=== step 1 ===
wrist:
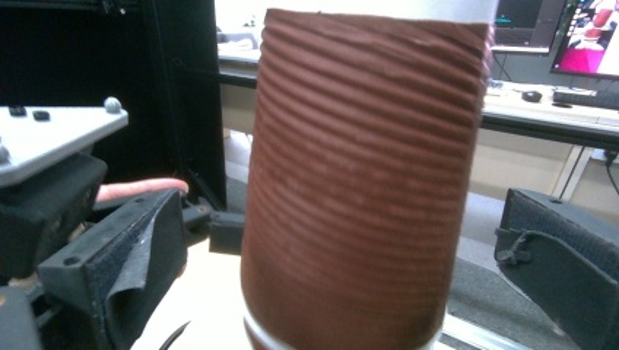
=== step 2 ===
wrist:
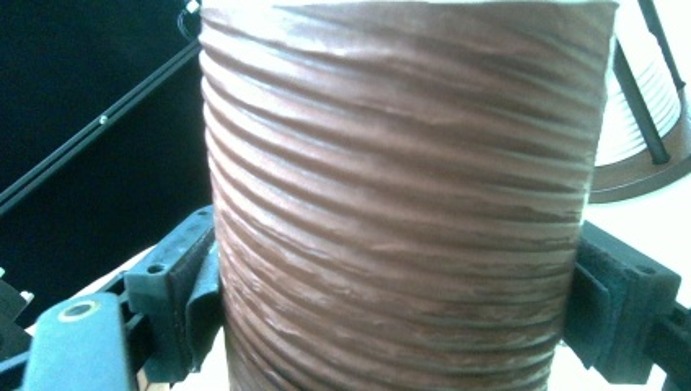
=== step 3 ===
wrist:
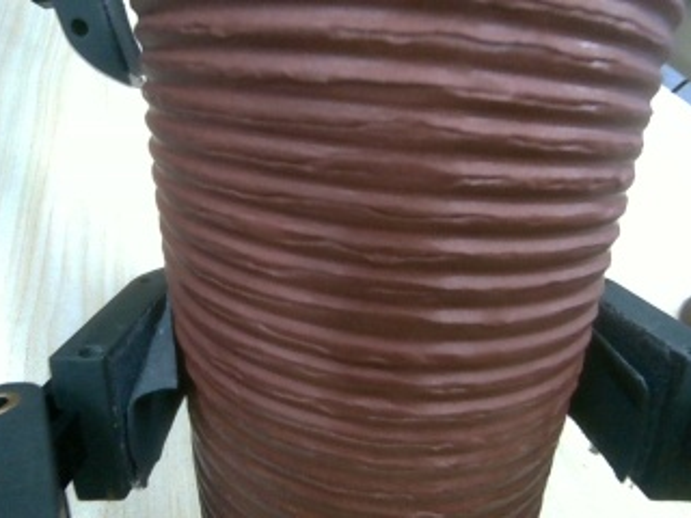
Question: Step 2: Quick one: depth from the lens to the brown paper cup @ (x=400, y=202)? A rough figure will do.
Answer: About 48 mm

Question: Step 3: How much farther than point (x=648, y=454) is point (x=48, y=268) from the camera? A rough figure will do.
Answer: About 119 mm

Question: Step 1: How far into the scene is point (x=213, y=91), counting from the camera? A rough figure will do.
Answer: About 1119 mm

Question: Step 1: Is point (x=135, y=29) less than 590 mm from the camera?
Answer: Nope

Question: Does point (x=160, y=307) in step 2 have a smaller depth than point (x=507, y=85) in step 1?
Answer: Yep

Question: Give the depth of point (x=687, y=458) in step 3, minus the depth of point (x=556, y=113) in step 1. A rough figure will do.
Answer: -1024 mm

